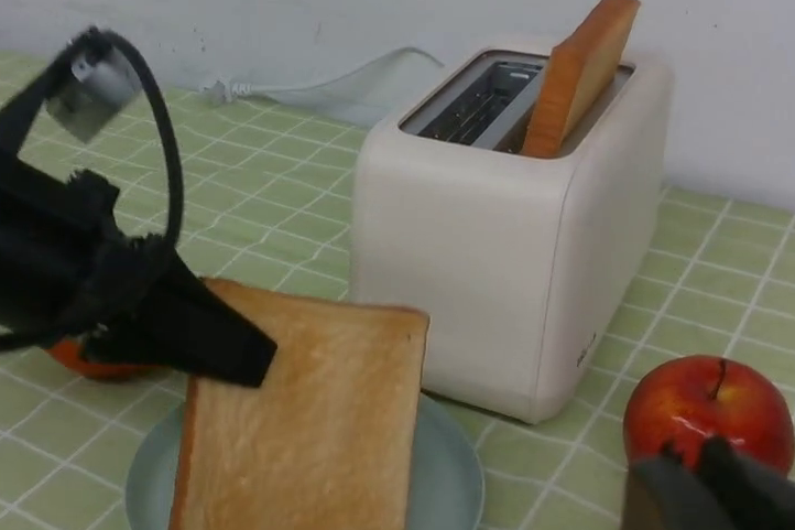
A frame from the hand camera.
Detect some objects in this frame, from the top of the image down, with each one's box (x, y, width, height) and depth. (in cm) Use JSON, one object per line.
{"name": "white toaster", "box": [348, 37, 326, 386], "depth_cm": 50.5}
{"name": "red apple", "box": [623, 355, 172, 120], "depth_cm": 49.1}

